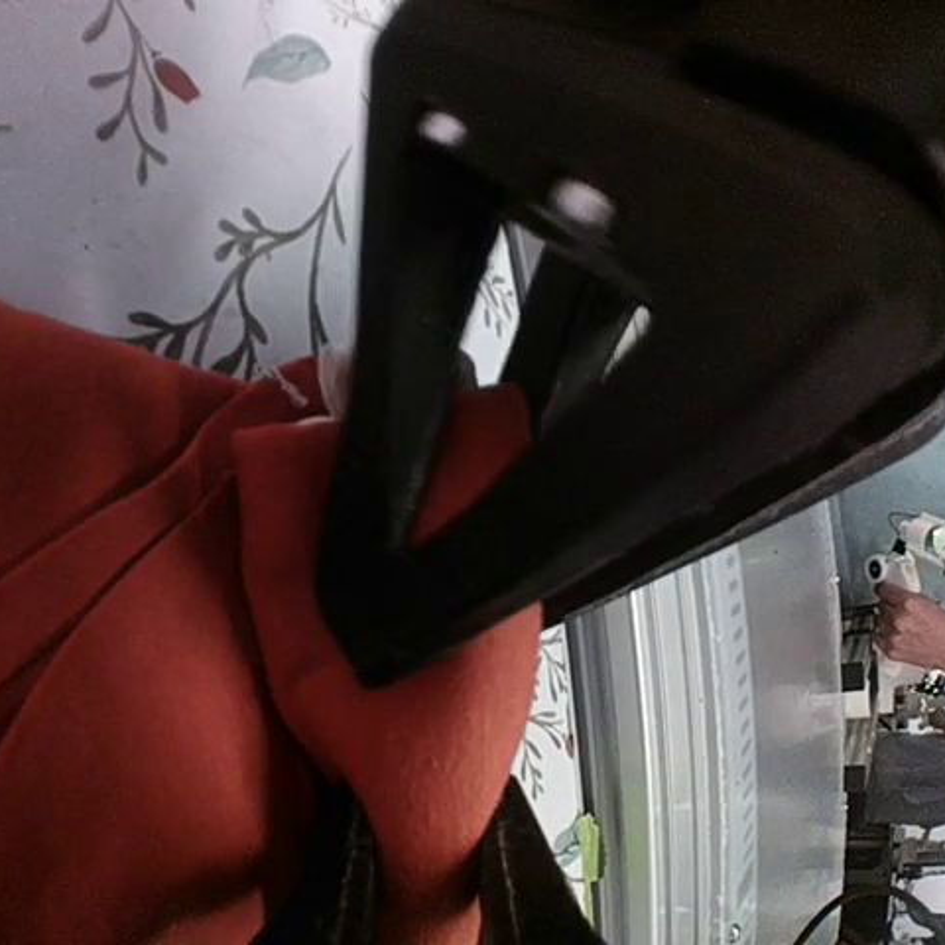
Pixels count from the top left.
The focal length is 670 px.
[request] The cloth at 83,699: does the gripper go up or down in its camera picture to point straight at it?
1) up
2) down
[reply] 1)
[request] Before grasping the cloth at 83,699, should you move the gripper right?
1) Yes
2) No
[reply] 2)
